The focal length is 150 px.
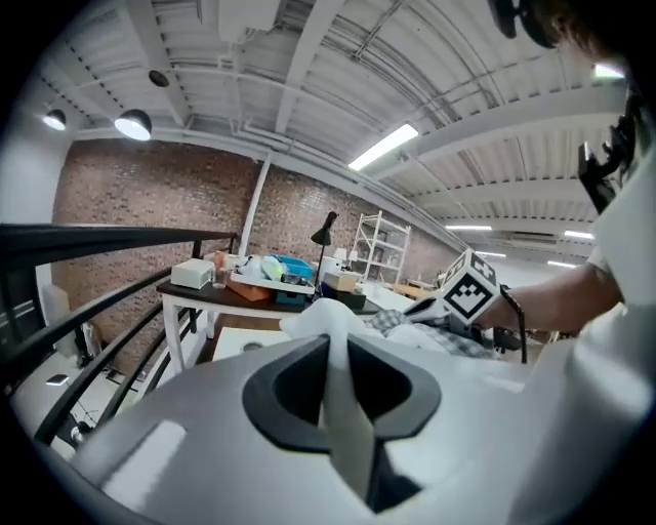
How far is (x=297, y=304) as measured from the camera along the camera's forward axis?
0.716 meters

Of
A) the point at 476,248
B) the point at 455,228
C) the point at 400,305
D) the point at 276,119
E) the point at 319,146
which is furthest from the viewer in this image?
the point at 476,248

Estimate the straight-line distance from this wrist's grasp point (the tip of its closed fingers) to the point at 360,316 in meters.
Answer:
0.800

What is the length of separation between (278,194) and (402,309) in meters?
2.660

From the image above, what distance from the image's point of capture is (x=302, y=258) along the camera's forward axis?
292.3 centimetres

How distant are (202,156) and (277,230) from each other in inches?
77.69

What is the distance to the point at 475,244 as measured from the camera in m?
4.401

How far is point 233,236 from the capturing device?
7.160 feet

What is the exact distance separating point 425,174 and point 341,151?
5.569 ft

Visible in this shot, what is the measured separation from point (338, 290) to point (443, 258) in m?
5.643

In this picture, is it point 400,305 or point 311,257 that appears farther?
point 311,257

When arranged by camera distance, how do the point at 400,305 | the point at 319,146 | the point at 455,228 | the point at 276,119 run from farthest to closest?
1. the point at 455,228
2. the point at 319,146
3. the point at 276,119
4. the point at 400,305

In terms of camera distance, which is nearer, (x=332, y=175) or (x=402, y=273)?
(x=332, y=175)

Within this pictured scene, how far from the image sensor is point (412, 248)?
4114mm

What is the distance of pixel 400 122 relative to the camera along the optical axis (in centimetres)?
159.8

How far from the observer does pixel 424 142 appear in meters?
1.660

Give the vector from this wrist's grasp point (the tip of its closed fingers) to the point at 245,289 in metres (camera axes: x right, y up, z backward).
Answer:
(-0.395, -0.083, -0.521)

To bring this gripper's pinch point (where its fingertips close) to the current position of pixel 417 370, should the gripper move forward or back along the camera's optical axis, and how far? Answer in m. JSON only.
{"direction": "back", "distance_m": 0.053}

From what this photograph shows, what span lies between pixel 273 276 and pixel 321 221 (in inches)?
96.83

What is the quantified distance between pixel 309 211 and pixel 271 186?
0.846m

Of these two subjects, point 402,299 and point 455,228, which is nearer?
point 402,299

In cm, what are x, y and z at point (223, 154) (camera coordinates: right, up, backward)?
(-192.5, 186.7, -210.7)

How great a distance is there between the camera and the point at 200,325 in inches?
43.47

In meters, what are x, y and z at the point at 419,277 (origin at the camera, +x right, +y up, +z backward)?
(2.676, -0.561, -4.361)

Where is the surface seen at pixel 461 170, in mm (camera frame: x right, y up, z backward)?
(2289, 1567, -2039)

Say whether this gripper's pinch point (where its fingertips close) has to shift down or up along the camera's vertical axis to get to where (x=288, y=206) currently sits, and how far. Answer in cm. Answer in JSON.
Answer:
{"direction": "up", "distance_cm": 102.3}

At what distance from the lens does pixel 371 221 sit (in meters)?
3.118
